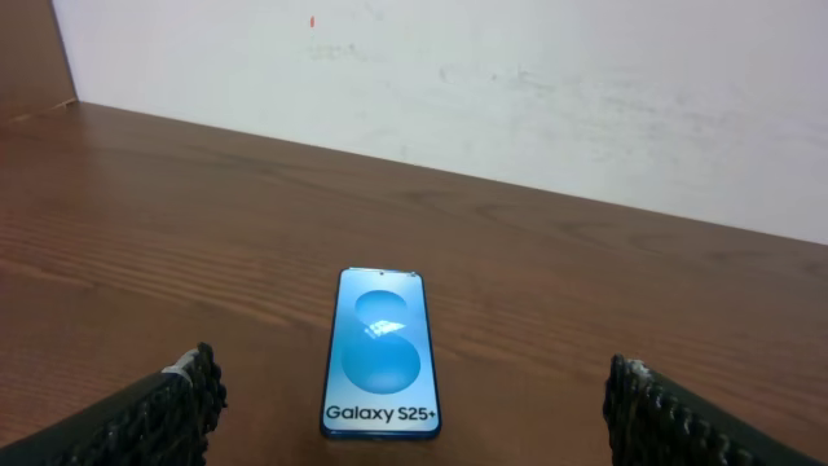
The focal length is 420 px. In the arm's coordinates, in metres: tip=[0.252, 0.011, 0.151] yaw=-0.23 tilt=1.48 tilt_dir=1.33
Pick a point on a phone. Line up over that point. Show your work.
Phone: at (381, 399)
Spot straight below the gripper: below the picture
Gap right in the picture ~ 0.002 m
Gap up in the picture ~ 0.111 m
Picture right, in the arm's axes = (cos(yaw), sin(yaw)) = (cos(-0.23), sin(-0.23)) = (0.974, -0.228)
Picture up, in the arm's axes = (-sin(yaw), cos(yaw)) = (0.228, 0.974)
Move = gap right * picture right + gap up * picture up = 0.002 * (0.974, -0.228) + 0.111 * (0.228, 0.974) = (0.027, 0.108) m
New position = tip + move = (0.252, 0.011) + (0.027, 0.108) = (0.279, 0.119) m
Distance to move = sqrt(0.027**2 + 0.108**2) = 0.111 m
Lined up to begin with (within 0.02 m)? 0.111 >= 0.02, so no
